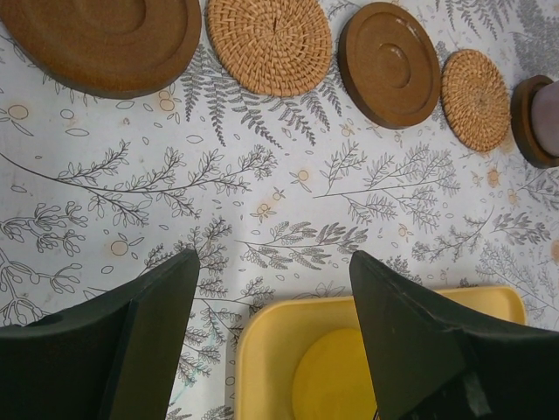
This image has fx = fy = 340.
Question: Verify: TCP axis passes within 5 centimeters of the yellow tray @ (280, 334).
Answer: no

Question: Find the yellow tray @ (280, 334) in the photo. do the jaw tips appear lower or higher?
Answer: higher

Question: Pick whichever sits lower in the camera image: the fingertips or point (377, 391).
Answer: point (377, 391)

